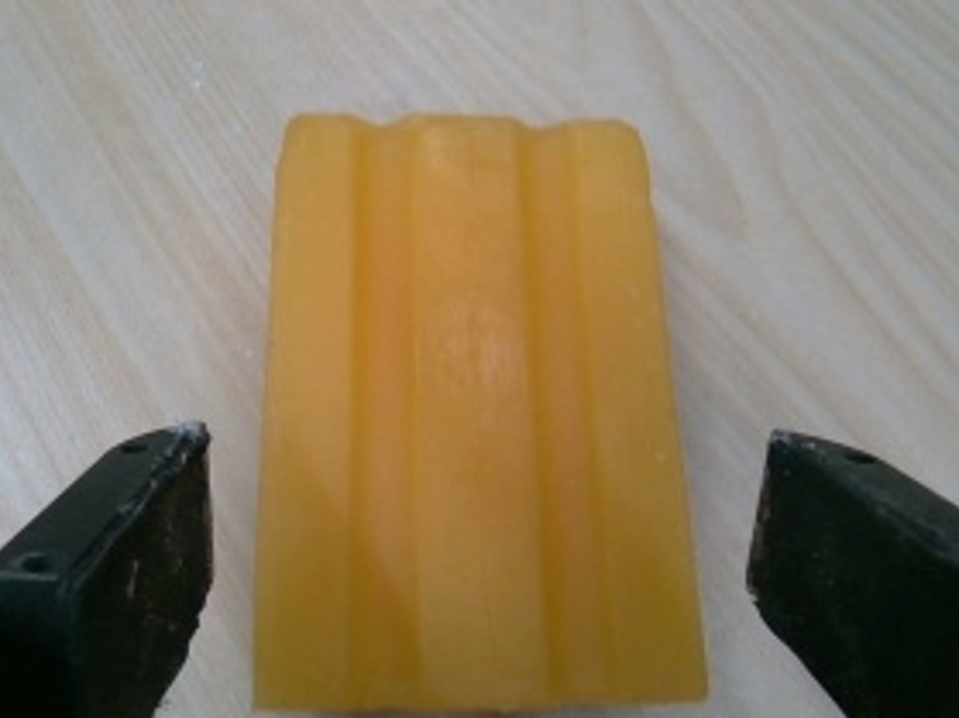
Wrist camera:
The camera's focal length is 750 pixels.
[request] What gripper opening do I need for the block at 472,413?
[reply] 7.1 centimeters
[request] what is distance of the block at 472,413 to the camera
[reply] 12.9 centimeters
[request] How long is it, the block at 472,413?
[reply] 10.7 centimeters
